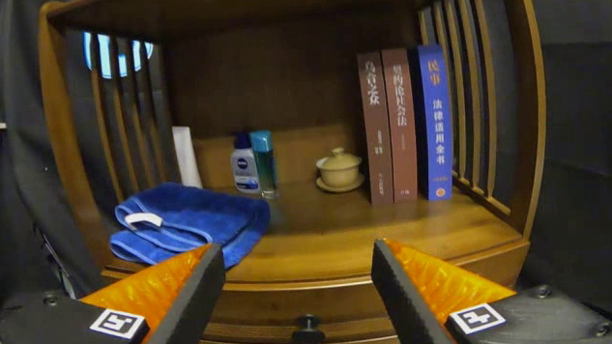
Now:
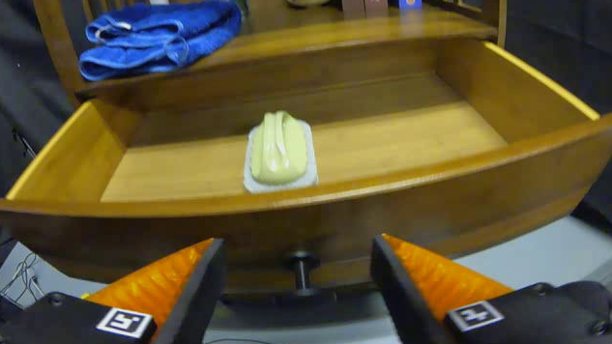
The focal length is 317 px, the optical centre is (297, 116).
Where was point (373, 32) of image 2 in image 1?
hidden
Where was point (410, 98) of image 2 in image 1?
hidden
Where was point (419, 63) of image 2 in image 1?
hidden
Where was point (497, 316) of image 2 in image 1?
on the gripper
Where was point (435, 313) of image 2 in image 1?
on the gripper
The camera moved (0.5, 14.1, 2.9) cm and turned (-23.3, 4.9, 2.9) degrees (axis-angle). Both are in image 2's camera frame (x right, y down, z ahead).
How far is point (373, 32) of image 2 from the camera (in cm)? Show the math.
Match in image 1: hidden, so can't triangulate
Depth by eye ≈ 34.7 cm
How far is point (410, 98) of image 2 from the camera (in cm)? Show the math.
Match in image 1: hidden, so can't triangulate
Depth by eye ≈ 42.7 cm
